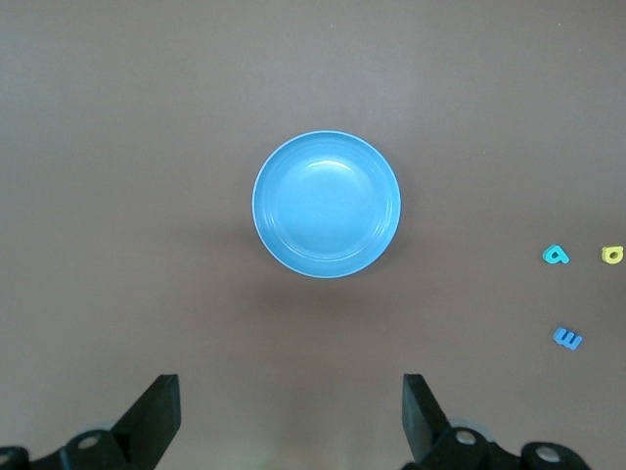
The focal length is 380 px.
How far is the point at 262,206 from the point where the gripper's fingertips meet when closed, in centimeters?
36.8

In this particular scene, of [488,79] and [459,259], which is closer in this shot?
[488,79]

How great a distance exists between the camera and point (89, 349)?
58.3 cm

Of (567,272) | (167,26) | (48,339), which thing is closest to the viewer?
(167,26)

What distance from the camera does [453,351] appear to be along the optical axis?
0.570 meters

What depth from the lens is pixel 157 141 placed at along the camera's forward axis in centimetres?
51.3

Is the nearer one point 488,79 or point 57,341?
point 488,79

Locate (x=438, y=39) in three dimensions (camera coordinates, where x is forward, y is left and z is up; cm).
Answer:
(47.8, -15.6, 25.4)

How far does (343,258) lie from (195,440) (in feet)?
1.287

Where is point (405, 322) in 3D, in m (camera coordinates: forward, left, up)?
(0.562, -0.132, -0.123)

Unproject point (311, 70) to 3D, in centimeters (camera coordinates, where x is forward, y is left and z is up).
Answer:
(49.0, 0.6, 21.8)

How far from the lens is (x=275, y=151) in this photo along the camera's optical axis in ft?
1.604

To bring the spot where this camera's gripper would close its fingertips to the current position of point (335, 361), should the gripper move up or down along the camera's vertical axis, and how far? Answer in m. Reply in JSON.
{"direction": "down", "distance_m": 0.124}

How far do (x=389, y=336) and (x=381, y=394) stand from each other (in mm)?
98

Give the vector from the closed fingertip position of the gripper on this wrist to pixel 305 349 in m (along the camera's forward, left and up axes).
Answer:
(0.410, 0.005, -0.104)

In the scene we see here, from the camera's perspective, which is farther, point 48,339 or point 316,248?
point 48,339

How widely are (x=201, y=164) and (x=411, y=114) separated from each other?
11.40 inches

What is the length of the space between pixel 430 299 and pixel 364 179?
0.201 meters

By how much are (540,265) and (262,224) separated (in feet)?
1.308

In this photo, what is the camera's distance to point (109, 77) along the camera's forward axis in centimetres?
49.7

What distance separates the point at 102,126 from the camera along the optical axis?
511mm

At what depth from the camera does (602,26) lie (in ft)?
1.546

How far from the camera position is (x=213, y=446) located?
61.7 cm

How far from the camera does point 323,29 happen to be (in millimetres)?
479

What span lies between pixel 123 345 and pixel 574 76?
2.420 feet

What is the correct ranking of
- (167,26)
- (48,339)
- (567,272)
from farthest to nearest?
1. (48,339)
2. (567,272)
3. (167,26)

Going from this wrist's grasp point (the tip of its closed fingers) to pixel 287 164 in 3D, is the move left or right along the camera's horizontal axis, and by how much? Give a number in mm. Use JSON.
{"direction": "left", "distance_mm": 28}
